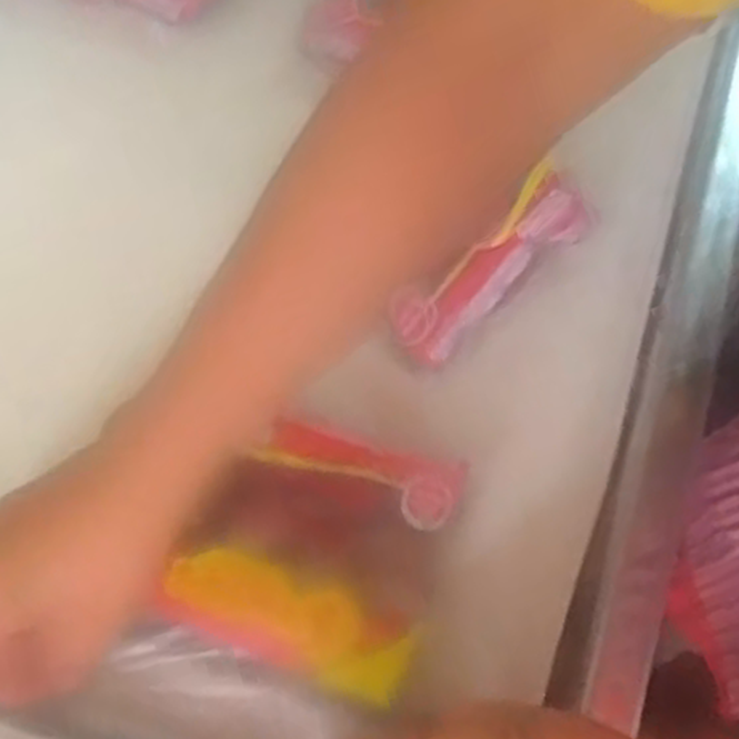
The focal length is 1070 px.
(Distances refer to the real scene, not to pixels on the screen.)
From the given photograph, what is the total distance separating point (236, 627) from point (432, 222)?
19.3 centimetres

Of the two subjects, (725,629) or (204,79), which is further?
(725,629)

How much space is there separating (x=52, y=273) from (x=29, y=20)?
138 mm

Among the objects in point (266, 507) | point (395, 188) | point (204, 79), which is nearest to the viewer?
point (395, 188)

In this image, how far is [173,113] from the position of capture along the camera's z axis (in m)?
0.54

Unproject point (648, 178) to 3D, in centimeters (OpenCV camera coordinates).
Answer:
(14.3, -9.9, 54.9)

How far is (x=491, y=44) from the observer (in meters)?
0.32

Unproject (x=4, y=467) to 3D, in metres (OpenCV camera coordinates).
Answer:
(-0.170, 0.045, 0.497)

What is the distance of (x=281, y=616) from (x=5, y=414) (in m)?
0.17

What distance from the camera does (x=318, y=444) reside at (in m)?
0.46

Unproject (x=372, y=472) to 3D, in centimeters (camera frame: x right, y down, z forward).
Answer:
(0.1, 4.3, 45.8)

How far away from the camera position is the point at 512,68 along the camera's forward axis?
0.32 metres

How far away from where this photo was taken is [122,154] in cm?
53.7

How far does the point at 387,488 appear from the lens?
1.494 ft

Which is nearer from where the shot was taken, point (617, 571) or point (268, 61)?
point (617, 571)

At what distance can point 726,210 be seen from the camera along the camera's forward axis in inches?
19.75

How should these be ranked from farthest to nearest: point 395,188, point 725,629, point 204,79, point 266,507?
1. point 725,629
2. point 204,79
3. point 266,507
4. point 395,188

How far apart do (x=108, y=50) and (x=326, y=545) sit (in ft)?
0.93

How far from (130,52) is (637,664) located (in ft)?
1.25

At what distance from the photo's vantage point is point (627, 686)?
1.459 feet

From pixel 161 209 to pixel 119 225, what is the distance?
22mm

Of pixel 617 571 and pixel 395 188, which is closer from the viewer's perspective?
pixel 395 188

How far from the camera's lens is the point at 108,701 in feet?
1.46
